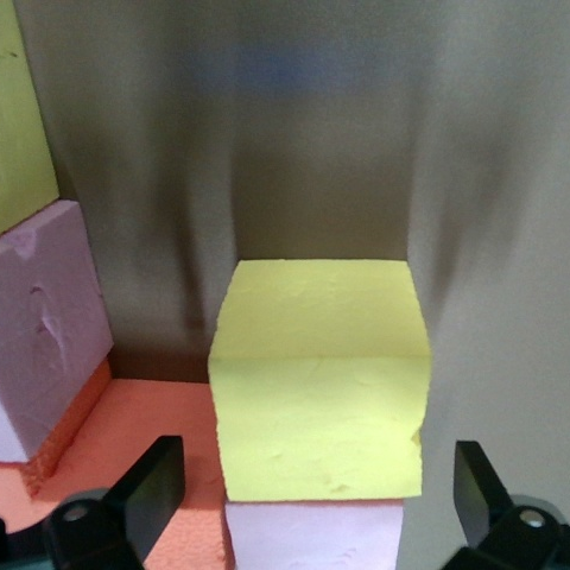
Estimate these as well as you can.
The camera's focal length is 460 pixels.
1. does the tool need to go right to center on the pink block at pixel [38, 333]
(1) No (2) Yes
(1) No
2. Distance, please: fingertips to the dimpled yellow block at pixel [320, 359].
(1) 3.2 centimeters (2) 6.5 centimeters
(2) 6.5 centimeters
